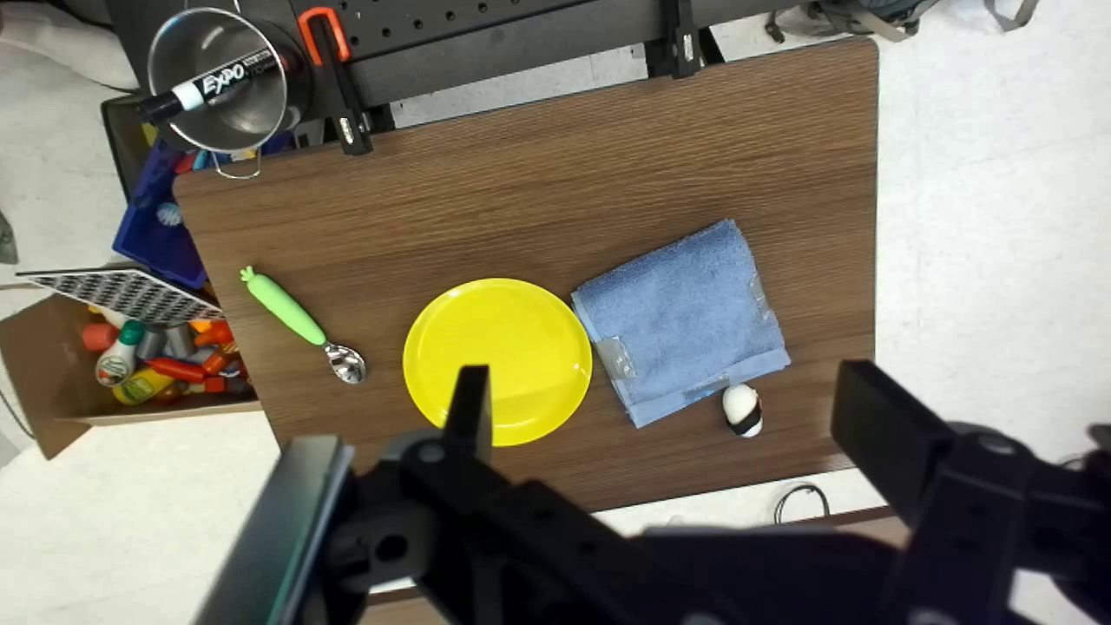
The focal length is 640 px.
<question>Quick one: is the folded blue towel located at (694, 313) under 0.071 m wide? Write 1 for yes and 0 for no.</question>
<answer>0</answer>
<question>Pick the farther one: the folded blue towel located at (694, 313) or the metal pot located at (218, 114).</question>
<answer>folded blue towel</answer>
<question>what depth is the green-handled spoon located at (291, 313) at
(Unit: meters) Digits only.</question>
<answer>0.589</answer>
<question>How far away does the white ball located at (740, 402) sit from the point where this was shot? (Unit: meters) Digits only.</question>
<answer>0.655</answer>
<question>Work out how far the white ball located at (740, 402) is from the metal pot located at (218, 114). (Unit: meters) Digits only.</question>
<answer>0.551</answer>
